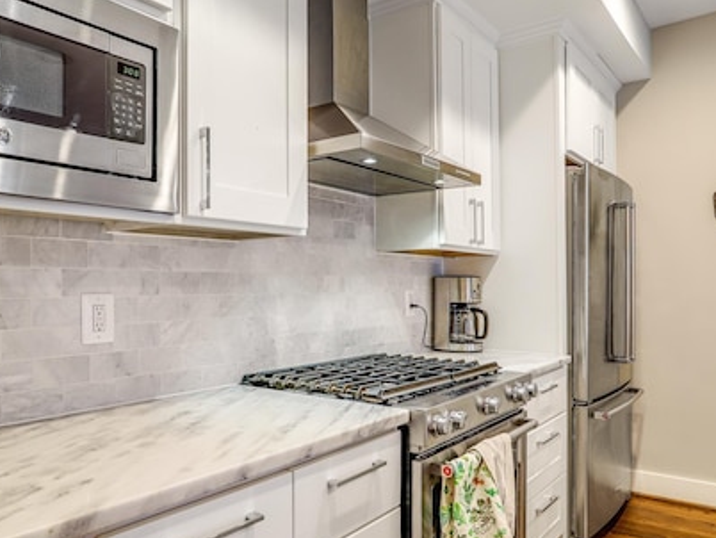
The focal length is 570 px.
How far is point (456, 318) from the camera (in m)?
2.852
